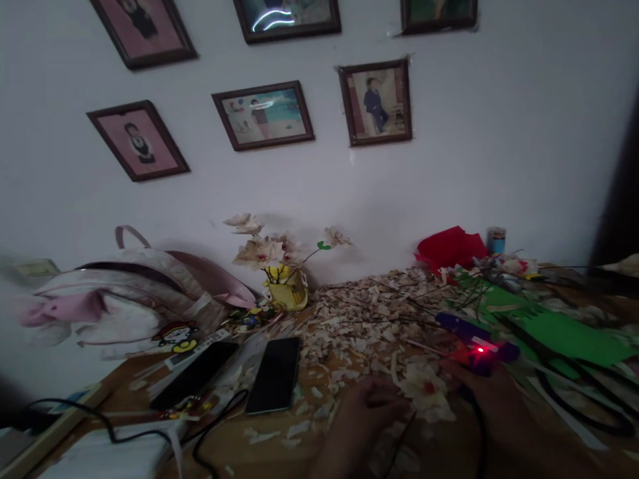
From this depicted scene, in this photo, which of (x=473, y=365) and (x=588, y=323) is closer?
(x=473, y=365)

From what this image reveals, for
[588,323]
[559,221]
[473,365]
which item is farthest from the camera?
[559,221]

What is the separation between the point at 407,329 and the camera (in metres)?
0.426

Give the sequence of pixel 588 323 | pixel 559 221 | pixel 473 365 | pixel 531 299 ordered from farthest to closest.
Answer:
1. pixel 559 221
2. pixel 531 299
3. pixel 588 323
4. pixel 473 365

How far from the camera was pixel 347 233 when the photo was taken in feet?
2.059

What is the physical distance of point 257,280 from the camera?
2.386 ft

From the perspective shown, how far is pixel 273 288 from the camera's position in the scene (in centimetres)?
58.7

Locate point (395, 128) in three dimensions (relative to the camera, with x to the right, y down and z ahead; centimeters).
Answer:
(18.5, -35.4, 47.6)

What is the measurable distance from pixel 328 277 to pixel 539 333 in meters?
0.510

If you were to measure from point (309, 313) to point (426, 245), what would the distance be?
0.430m

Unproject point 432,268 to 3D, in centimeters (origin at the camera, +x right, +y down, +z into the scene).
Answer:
(29.8, 10.3, 51.4)

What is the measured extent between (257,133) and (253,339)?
25.68 inches

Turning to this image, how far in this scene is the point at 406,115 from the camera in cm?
46.6

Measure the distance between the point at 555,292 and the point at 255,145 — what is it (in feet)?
2.892

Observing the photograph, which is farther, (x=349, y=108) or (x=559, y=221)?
(x=559, y=221)

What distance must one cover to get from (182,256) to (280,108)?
0.593 meters

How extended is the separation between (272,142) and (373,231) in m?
0.407

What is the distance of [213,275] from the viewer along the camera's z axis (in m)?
0.684

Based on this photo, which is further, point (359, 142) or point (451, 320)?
point (359, 142)

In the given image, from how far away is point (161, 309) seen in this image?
474 mm

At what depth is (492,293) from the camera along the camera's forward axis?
1.521 feet

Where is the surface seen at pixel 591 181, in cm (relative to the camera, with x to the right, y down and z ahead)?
(79.0, -22.6, 50.9)

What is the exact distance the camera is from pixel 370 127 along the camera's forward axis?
0.483 meters
